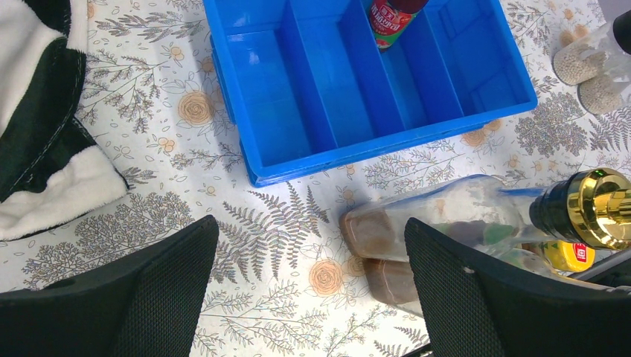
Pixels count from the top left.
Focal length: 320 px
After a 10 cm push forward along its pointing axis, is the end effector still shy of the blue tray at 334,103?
yes
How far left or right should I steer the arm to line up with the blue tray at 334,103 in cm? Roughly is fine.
Looks like 2 cm right.
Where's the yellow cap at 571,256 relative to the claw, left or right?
Going by the photo, right.
